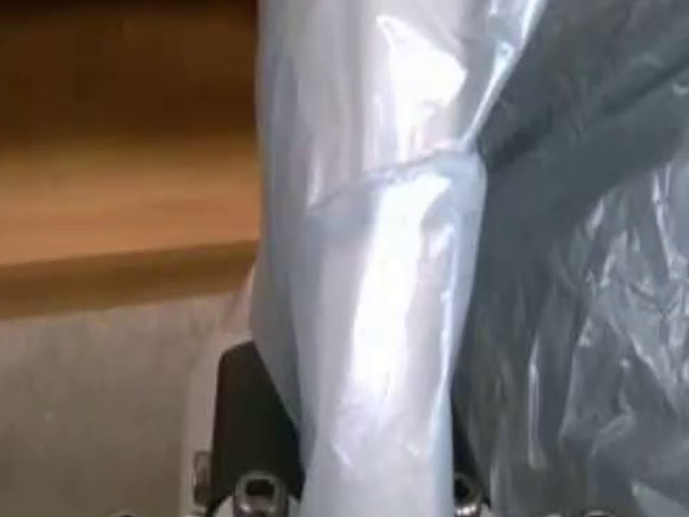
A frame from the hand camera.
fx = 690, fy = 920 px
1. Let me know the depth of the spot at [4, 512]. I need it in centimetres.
41.3 cm.
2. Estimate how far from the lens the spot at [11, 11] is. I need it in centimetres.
51.2 cm.
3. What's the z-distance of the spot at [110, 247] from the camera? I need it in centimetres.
44.5 cm.
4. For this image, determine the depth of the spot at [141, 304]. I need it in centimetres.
50.6 cm.
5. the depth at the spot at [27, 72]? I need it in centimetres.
49.1 cm.
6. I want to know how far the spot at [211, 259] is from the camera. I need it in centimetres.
49.1 cm.
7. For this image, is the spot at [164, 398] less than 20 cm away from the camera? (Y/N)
N.
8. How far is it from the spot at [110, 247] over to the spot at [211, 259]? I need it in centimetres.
7.5 cm.
